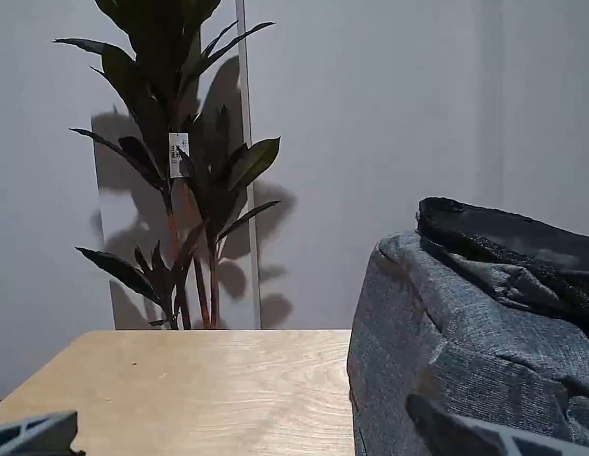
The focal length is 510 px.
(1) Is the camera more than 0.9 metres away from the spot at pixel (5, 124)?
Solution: Yes
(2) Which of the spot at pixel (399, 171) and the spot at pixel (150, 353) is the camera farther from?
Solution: spot at pixel (399, 171)
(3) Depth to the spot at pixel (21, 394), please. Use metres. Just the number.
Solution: 0.49
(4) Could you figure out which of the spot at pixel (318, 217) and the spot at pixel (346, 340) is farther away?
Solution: spot at pixel (318, 217)
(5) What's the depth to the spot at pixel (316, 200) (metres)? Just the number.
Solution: 1.82
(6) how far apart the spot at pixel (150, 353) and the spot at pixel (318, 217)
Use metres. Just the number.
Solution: 1.27
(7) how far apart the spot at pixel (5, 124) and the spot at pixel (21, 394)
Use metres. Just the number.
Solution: 1.59
